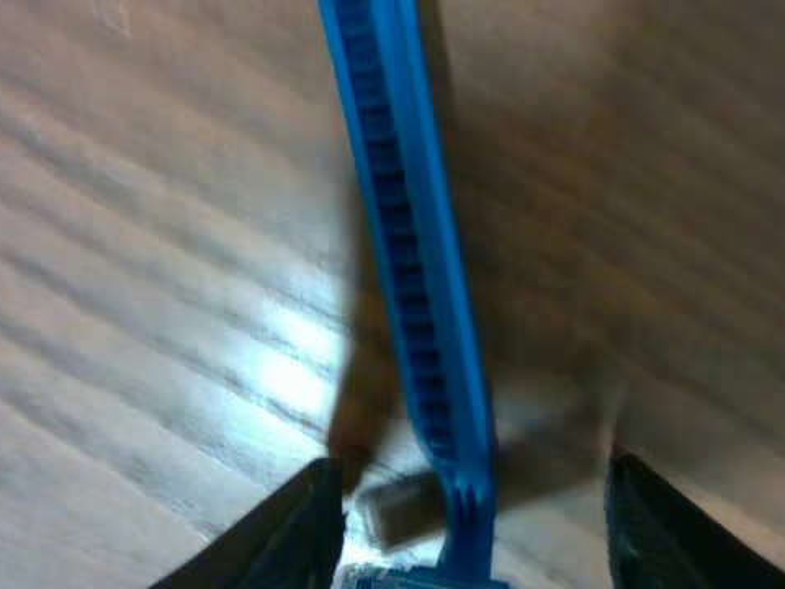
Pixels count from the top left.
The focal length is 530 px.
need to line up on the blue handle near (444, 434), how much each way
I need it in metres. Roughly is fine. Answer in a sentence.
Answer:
The in-plane displacement between the gripper axis and the blue handle amounts to 0.00 m to the left and 0.01 m up.
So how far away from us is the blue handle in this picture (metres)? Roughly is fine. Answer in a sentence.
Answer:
In this image, the depth of the blue handle is roughly 0.09 m.
